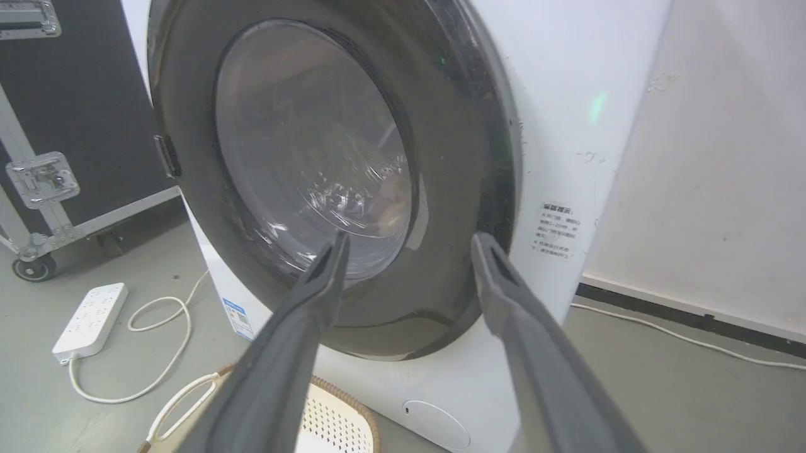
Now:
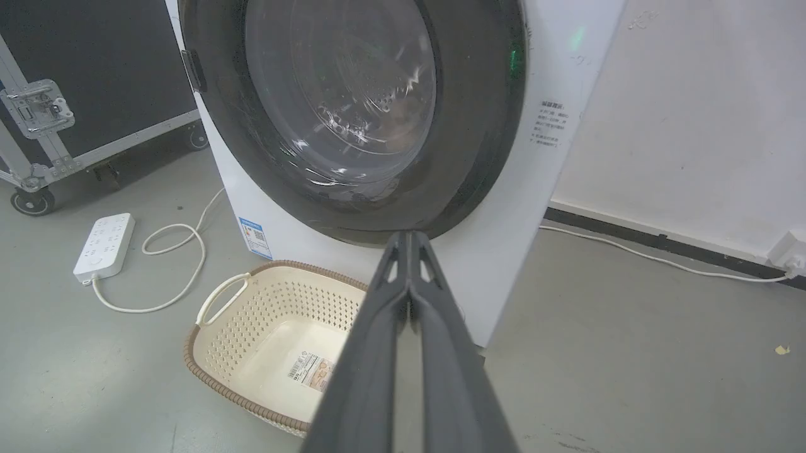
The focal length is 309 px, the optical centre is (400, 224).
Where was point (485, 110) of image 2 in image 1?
[467, 220]
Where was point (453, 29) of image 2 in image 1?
[422, 123]
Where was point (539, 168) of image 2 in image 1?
[547, 281]
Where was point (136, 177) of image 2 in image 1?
[142, 242]
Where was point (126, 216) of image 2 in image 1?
[119, 287]
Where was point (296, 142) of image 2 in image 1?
[274, 226]
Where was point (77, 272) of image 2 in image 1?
[56, 350]
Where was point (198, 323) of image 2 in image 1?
[148, 439]
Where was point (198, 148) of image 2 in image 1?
hidden
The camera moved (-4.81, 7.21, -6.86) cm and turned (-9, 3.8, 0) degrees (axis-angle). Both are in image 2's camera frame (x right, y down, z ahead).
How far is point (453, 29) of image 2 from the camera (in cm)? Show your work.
In image 1: (422, 123)
Lens distortion: small
With the camera's turn undone = (422, 123) rotated by (9, -3.8, 0) degrees = (402, 66)
Shift in x = 402 - 453 = -51 px
Pixels from centre = 402 - 400 = 2 px
Depth = (focal length * move right - pixels from centre * move ahead) / shift = (309 * (-4.81) - 2 * (-6.86)) / (-51) = (-1486.29 - (-13.72)) / (-51) = -1472.57 / (-51) = 28.9 cm
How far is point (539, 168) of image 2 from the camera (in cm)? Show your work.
In image 1: (547, 281)
Lens distortion: small
With the camera's turn undone = (547, 281) rotated by (9, -3.8, 0) degrees = (520, 231)
Shift in y = 231 - 168 = 63 px
Pixels from centre = 231 - 224 = 7 px
Depth = (focal length * move down - pixels from centre * move ahead) / shift = (309 * 7.21 - 7 * (-6.86)) / 63 = (2227.89 - (-48.02)) / 63 = 2275.91 / 63 = 36.1 cm
